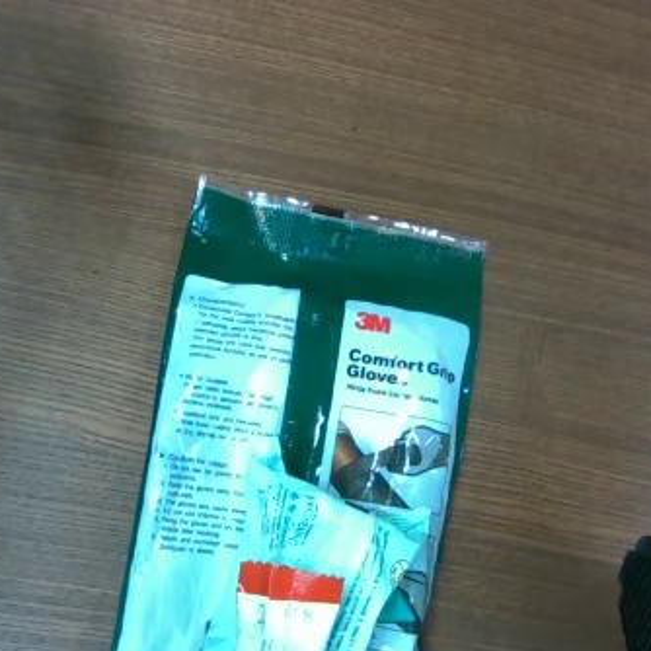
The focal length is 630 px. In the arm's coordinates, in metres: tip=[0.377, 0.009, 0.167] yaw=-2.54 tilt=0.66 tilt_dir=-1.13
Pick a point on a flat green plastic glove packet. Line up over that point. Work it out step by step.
Flat green plastic glove packet: pixel (338, 390)
Going straight down, the gripper lands at: (252, 514)
Gap right in the picture ~ 0.035 m
Gap up in the picture ~ 0.051 m
Picture right, in the arm's axes = (cos(yaw), sin(yaw)) = (cos(-2.54), sin(-2.54)) = (-0.824, -0.566)
Picture up, in the arm's axes = (-sin(yaw), cos(yaw)) = (0.566, -0.824)
Move = gap right * picture right + gap up * picture up = 0.035 * (-0.824, -0.566) + 0.051 * (0.566, -0.824) = (0.000, -0.062) m
Target = tip + move = (0.377, 0.009) + (0.000, -0.062) = (0.377, -0.053) m
Length of the move = sqrt(0.000**2 + (-0.062)**2) = 0.062 m
Lined up before moving (within 0.02 m)? 0.062 >= 0.02, so no
